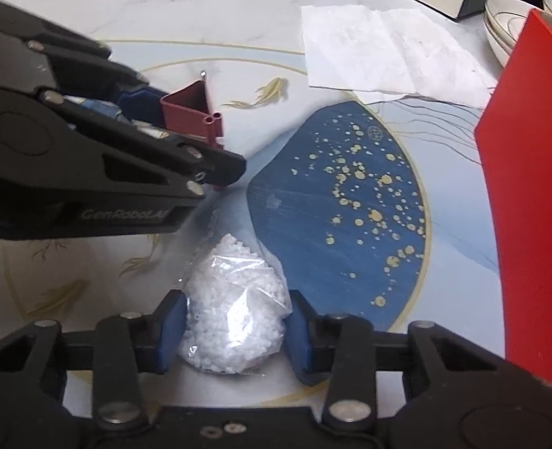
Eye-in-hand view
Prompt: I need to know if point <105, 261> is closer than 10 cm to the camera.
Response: no

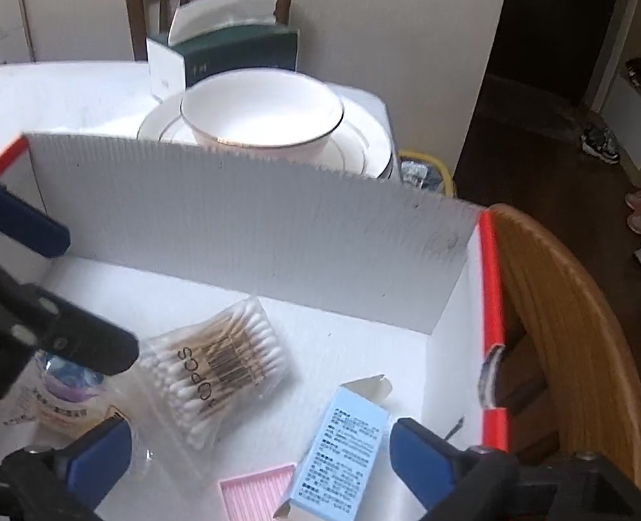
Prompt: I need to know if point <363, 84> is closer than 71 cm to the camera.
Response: no

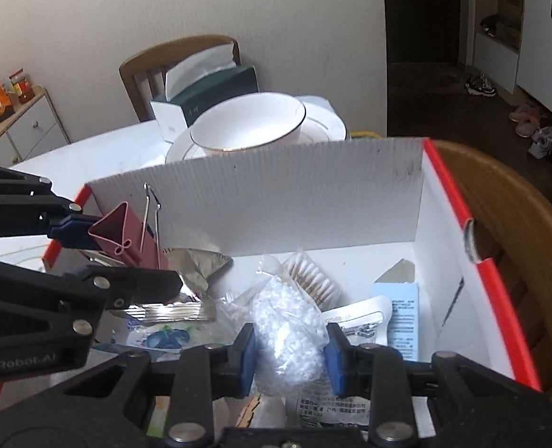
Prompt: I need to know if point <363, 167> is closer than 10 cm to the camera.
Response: no

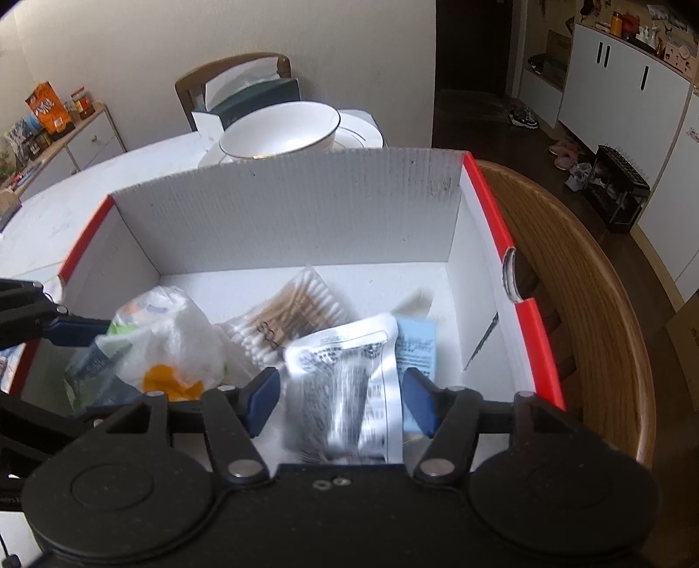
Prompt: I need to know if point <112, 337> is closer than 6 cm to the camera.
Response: no

